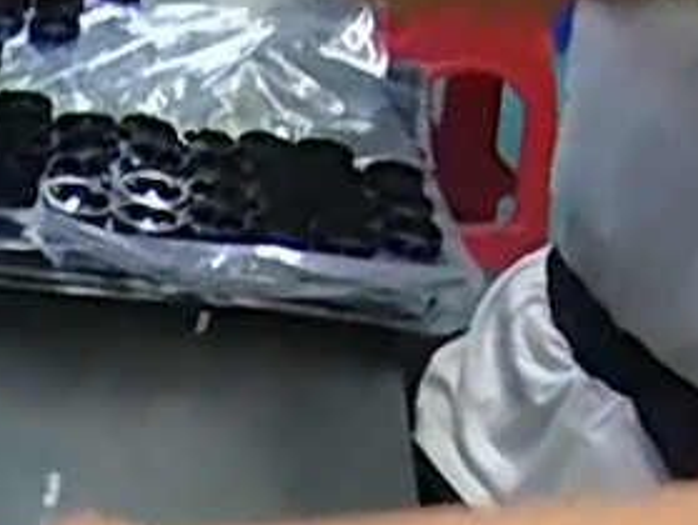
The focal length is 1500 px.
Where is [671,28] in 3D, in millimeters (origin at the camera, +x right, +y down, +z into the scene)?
(137, -99, 649)

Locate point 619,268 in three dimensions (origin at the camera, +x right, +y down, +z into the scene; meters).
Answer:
(0.140, 0.003, 0.791)

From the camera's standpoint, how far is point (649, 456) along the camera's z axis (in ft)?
2.57

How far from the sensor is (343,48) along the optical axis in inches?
36.45

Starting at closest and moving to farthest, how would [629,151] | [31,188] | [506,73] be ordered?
1. [31,188]
2. [629,151]
3. [506,73]

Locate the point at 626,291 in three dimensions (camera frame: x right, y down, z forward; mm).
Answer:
(145, 15, 792)

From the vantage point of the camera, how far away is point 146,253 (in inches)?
25.10

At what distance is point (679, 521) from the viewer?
32.8 centimetres

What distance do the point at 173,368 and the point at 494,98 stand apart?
6.051 feet

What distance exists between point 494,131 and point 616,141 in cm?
173.4

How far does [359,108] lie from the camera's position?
0.90m

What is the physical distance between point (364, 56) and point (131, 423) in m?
0.35

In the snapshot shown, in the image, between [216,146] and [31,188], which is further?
[216,146]

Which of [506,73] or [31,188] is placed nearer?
[31,188]

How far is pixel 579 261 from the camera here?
81.9 centimetres

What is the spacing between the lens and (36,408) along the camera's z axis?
0.64m

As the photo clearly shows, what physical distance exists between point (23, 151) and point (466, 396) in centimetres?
32.1

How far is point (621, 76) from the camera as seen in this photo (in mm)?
719

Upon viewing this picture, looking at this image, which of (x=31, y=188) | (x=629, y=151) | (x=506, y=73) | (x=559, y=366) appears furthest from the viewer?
(x=506, y=73)

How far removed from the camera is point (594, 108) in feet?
2.53

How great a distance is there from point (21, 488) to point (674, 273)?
1.167ft

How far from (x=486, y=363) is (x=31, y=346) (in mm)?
308
